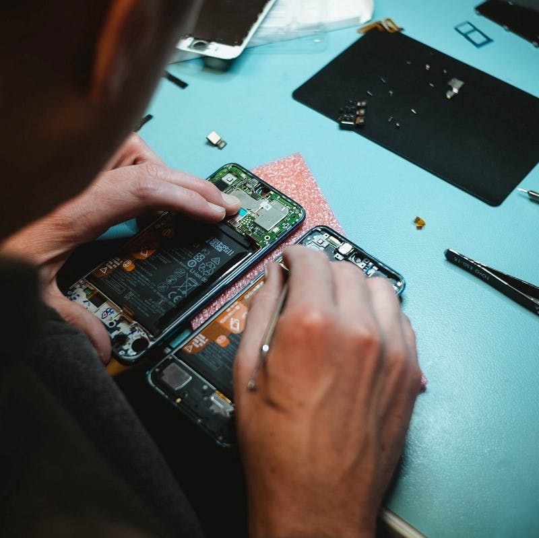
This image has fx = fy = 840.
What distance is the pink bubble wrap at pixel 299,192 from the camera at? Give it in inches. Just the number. 22
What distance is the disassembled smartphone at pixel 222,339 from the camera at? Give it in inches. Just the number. 19
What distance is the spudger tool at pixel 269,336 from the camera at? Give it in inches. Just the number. 17
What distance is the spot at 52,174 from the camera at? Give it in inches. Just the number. 13
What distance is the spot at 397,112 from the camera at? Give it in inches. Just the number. 24
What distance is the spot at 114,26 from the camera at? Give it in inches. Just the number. 12
